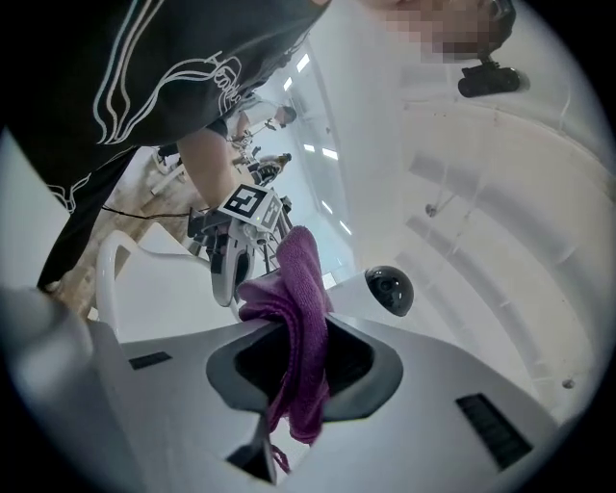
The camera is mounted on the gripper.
Depth of pixel (373, 155) from the viewer (centimeters)? Return JSON.
Answer:
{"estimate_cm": 239}
Say whether pixel (431, 274) is located less than 170 cm from the camera that shot this. Return JSON.
Answer:
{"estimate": false}
How long would a straight line from pixel (373, 155) to pixel (254, 200) be (centimeters)? Return JSON.
Answer:
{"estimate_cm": 302}
